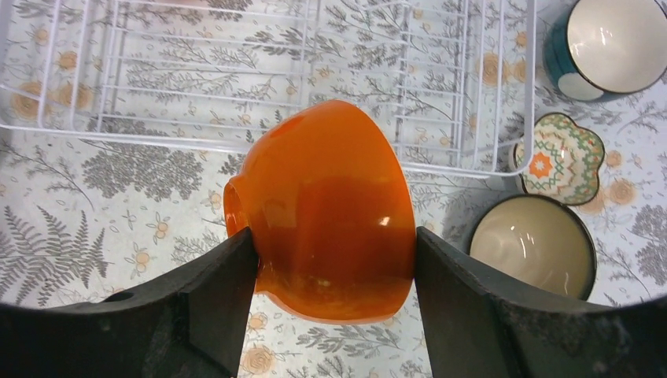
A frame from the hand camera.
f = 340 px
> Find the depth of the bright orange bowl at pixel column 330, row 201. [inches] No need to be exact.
5 in.
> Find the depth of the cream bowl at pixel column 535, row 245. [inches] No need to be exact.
13 in.
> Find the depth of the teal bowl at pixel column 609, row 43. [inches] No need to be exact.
14 in.
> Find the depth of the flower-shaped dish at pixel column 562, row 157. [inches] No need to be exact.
14 in.
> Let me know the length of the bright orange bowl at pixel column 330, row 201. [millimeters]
91 mm.
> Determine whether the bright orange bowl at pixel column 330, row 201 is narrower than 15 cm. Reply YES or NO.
YES.
